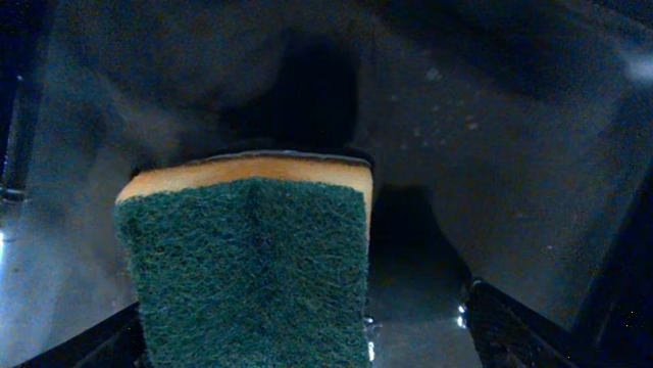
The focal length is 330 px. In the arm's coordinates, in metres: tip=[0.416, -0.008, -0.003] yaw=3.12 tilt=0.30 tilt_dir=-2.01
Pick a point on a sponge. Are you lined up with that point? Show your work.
Sponge: pixel (246, 267)
Going straight down, the gripper lands at: (327, 306)
Offset right in the image ≈ -0.020 m
Offset up in the image ≈ 0.020 m
Image right, in the arm's axes = (cos(yaw), sin(yaw)) = (cos(3.12), sin(3.12)) = (-1.000, 0.022)
Image up, in the arm's axes = (-sin(yaw), cos(yaw)) = (-0.022, -1.000)
Move = offset right * image right + offset up * image up = -0.020 * (-1.000, 0.022) + 0.020 * (-0.022, -1.000) = (0.020, -0.020) m
Target = tip + move = (0.416, -0.008) + (0.020, -0.020) = (0.436, -0.028) m
Distance to move = sqrt(0.020^2 + (-0.020)^2) = 0.028 m
Lined up (within 0.02 m)? 0.028 >= 0.02, so no
